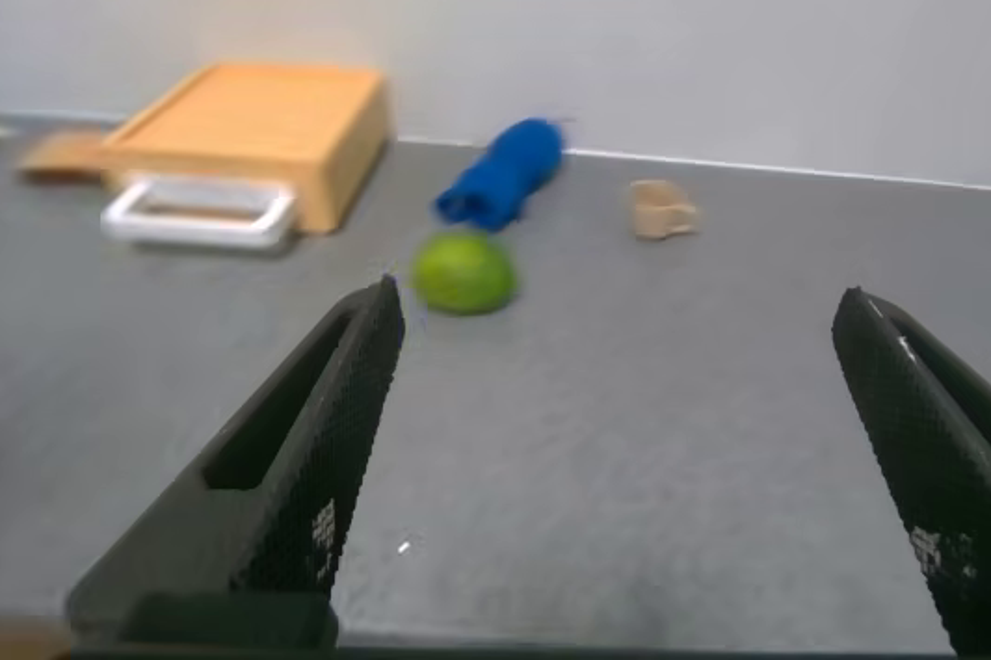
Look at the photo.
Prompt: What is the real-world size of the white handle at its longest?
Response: approximately 15.2 centimeters

